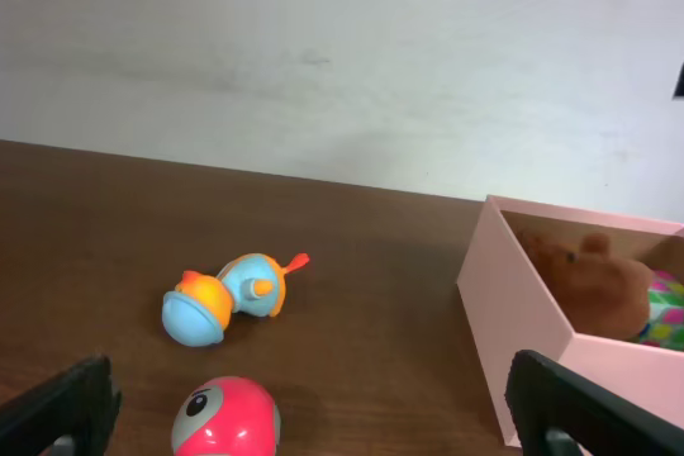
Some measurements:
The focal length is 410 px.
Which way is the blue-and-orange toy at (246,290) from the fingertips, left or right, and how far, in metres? Left by 0.055 m.
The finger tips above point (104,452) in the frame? Yes.
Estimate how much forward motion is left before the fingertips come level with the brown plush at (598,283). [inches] 8.0 in.
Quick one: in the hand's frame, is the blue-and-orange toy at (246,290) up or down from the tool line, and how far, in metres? Down by 0.117 m.
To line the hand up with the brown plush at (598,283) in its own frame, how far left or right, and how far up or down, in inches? Right by 8.9 in, down by 4.3 in.
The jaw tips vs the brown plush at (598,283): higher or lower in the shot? Lower.
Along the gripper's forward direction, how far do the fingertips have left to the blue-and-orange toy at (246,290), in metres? 0.204 m.
